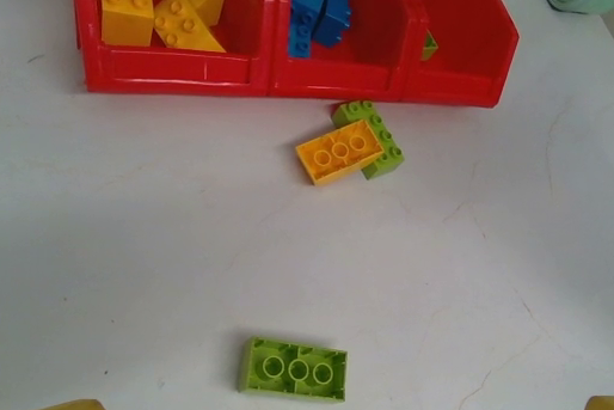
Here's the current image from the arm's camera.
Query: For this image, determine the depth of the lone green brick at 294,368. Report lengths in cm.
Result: 29.4 cm
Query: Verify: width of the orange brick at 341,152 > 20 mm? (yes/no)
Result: yes
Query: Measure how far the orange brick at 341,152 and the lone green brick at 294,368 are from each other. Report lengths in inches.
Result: 6.6 in
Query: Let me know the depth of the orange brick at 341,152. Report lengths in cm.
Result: 36.3 cm
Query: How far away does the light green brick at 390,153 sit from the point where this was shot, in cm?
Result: 38.7 cm
